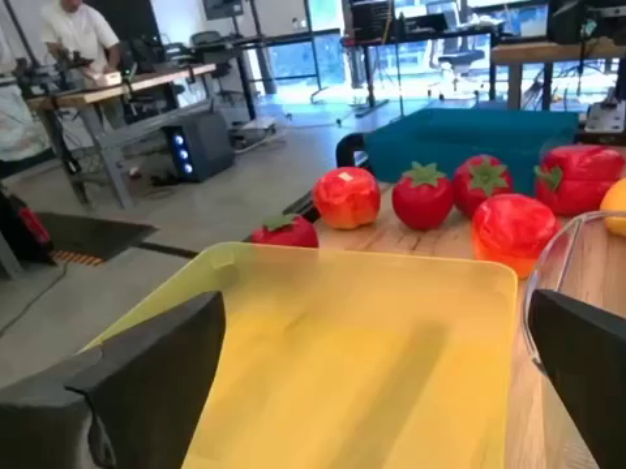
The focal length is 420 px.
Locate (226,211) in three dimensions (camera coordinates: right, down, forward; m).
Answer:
(-0.575, -0.152, 2.871)

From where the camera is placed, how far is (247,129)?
14.423 ft

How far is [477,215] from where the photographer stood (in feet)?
1.260

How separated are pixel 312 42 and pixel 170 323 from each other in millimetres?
4873

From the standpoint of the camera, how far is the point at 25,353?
1.857 m

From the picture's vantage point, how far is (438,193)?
0.443 metres

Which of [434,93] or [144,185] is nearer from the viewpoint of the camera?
[144,185]

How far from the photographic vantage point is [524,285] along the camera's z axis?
355 mm

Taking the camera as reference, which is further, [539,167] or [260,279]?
[539,167]

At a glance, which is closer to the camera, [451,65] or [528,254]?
[528,254]

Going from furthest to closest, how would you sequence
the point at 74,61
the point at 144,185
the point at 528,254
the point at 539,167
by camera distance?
the point at 144,185 → the point at 74,61 → the point at 539,167 → the point at 528,254

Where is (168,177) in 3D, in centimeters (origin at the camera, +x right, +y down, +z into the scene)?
(-120.6, -47.7, 363.4)

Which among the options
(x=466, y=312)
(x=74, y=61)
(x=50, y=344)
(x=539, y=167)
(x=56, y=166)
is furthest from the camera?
(x=56, y=166)

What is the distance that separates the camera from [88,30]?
3.127 metres

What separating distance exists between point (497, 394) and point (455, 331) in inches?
2.33

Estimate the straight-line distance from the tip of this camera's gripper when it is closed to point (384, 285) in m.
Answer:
0.221

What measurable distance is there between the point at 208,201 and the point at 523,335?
9.718 feet

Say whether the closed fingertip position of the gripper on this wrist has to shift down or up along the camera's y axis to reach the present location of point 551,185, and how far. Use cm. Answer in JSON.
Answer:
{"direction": "up", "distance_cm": 7.3}

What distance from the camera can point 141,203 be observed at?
10.815ft

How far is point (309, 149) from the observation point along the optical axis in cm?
388.2

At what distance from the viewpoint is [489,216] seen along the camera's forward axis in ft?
1.210

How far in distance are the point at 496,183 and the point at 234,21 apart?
14.897 feet

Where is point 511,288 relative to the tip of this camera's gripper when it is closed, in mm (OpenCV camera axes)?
(112, 15, 157)

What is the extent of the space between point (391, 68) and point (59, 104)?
9.934ft

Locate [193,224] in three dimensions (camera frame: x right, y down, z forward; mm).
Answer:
(-765, -62, 2780)

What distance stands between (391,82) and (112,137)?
2.757m

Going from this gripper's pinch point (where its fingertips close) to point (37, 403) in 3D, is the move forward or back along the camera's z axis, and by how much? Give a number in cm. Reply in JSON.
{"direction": "back", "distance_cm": 5.1}
